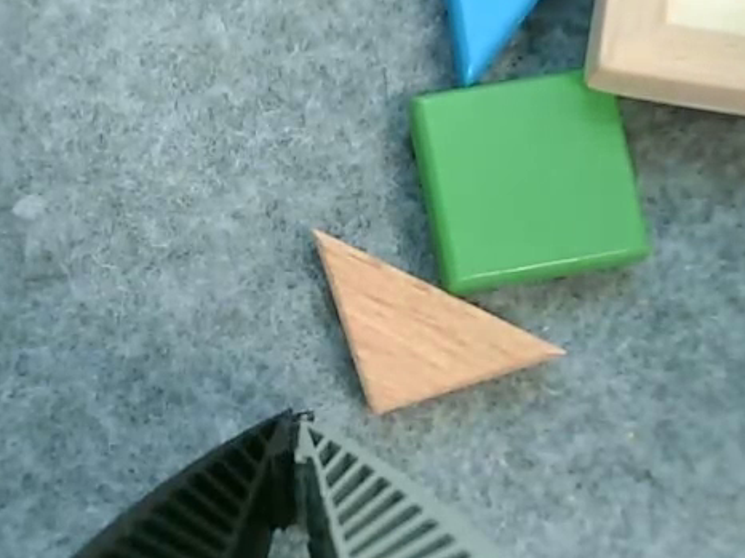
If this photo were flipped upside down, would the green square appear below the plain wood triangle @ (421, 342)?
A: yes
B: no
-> A
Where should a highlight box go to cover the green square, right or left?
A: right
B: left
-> A
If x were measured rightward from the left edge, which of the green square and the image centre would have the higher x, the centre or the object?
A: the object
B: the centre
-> A
